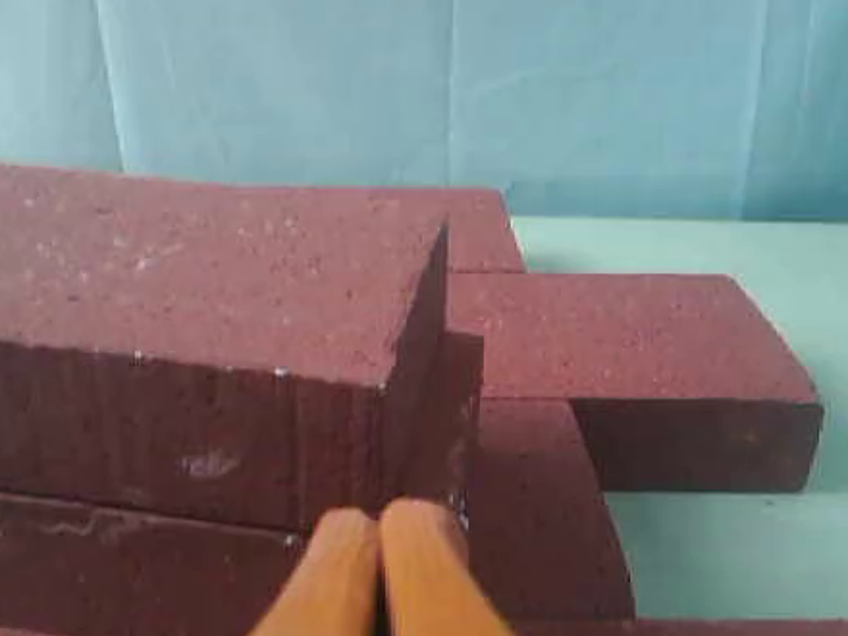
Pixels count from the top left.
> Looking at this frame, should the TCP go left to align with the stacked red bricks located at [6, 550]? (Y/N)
Y.
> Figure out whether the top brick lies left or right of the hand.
Left.
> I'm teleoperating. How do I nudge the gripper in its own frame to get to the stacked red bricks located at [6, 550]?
Left: 10.7 cm / down: 8.3 cm / forward: 13.4 cm.
